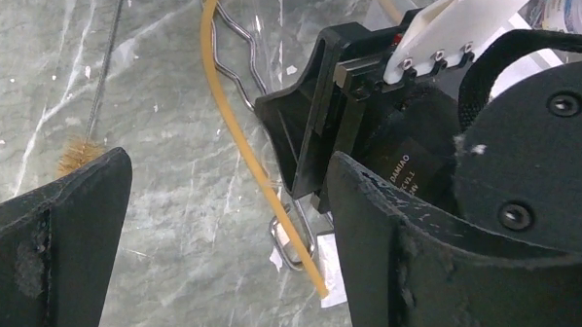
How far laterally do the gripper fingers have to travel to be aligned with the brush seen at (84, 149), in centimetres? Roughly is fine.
10 centimetres left
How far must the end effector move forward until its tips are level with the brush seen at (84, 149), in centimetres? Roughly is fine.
Roughly 7 centimetres
